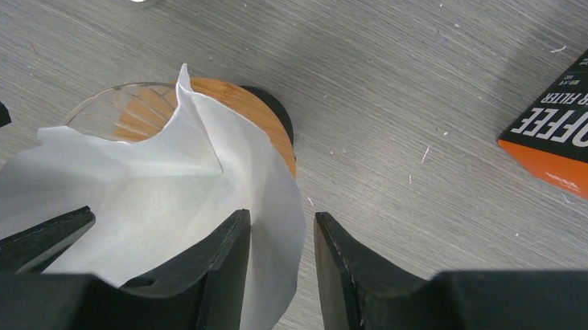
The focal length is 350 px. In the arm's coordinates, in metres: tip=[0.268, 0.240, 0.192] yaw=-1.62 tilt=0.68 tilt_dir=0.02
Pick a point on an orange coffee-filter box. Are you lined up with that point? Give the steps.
Orange coffee-filter box: at (567, 139)
Spot straight below the gripper: (279, 218)
Gap right in the picture ≈ 0.193 m
Gap up in the picture ≈ 0.027 m
Picture right, in the arm's axes = (cos(yaw), sin(yaw)) = (cos(-1.62), sin(-1.62)) = (-0.049, -0.999)
Picture up, in the arm's axes = (-sin(yaw), cos(yaw)) = (0.999, -0.049)
Move = gap right * picture right + gap up * picture up = 0.193 * (-0.049, -0.999) + 0.027 * (0.999, -0.049) = (0.018, -0.194) m
Target = tip + move = (0.268, 0.240) + (0.018, -0.194) = (0.286, 0.046) m
Distance to move = sqrt(0.018^2 + (-0.194)^2) = 0.195 m
Lined up (within 0.02 m)? 0.195 >= 0.02, so no
